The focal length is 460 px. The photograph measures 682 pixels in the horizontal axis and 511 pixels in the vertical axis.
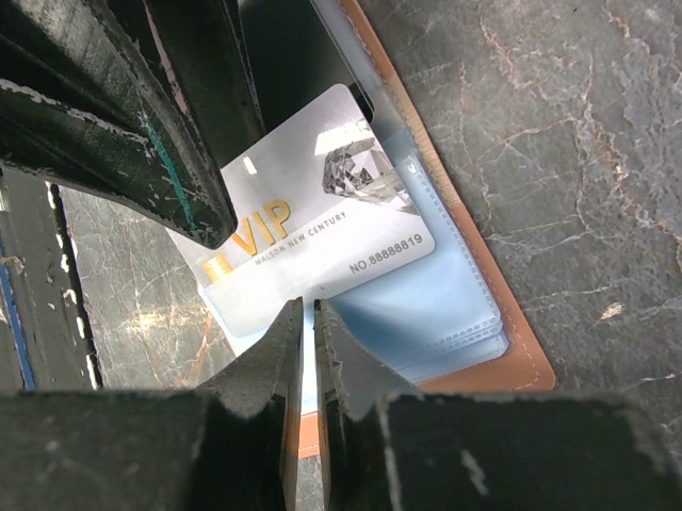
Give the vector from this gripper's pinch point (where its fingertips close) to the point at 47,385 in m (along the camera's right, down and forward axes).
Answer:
(-0.158, 0.058, 0.103)

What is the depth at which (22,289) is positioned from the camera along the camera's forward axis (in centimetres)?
24.8

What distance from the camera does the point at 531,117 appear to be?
0.409ft

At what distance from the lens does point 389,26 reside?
13.7 centimetres

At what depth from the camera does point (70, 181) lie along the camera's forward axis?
11.2cm

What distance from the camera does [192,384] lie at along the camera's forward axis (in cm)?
19.9

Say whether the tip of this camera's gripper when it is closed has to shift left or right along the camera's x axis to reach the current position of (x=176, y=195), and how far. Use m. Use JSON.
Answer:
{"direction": "left", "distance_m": 0.032}

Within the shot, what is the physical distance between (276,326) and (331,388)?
0.124ft

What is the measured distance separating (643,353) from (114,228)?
0.204 m

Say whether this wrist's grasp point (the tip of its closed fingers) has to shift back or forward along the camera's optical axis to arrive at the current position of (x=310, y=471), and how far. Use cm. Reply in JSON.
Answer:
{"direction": "back", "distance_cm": 5.9}

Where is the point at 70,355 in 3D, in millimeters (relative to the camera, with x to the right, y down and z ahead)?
(-145, 54, 238)

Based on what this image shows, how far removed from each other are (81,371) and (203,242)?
15.9 cm

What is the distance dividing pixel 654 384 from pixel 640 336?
0.013 m

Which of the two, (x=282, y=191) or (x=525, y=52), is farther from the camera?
(x=282, y=191)

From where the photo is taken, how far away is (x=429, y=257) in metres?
0.133

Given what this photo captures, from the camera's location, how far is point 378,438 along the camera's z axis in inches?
1.25

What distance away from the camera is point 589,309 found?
12.6 centimetres

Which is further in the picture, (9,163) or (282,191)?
(282,191)

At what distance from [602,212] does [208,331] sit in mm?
146

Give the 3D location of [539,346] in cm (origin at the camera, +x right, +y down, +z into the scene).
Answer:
(5.5, 2.6, 13.2)

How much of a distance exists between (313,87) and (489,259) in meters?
0.072

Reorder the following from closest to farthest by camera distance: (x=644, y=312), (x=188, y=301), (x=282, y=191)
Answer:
(x=644, y=312), (x=282, y=191), (x=188, y=301)

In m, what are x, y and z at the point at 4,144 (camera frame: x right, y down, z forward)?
(-0.080, -0.027, 0.104)

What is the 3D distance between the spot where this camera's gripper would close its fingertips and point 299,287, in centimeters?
0.7

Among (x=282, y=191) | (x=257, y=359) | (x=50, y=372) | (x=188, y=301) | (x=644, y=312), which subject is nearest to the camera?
(x=257, y=359)

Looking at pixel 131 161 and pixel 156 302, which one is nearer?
pixel 131 161

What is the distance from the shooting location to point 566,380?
13.1 cm
